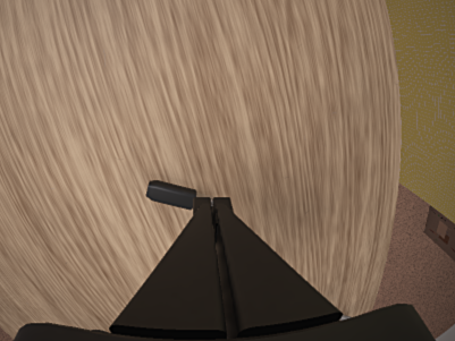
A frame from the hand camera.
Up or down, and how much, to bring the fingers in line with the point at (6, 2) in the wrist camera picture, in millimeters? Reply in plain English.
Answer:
I'd say 140 mm up.
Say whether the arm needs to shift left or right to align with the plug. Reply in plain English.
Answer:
From what I can see, left.
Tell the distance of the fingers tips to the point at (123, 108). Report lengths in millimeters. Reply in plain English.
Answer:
approx 100 mm
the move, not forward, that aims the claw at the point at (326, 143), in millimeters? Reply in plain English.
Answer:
Translate 101 mm right and 12 mm up.
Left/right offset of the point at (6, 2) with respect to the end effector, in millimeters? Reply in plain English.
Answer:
About 170 mm left.
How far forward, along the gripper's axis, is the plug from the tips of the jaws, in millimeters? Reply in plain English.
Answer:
The plug: 52 mm.
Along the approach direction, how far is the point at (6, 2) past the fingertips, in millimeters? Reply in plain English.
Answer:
Roughly 69 mm.
